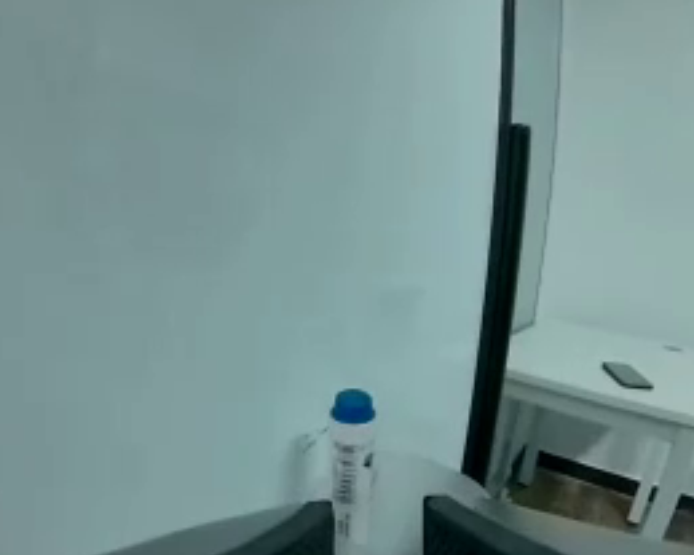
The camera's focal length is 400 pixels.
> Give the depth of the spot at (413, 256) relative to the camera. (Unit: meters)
0.208 m
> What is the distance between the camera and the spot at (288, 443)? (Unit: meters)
0.148 m
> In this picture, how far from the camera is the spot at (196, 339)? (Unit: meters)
0.115 m
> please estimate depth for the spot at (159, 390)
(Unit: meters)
0.107 m
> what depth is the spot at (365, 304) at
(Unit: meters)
0.179 m
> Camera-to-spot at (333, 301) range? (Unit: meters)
0.162 m
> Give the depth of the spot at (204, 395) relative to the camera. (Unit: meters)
0.119 m
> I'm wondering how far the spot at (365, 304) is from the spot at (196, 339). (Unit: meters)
0.083 m
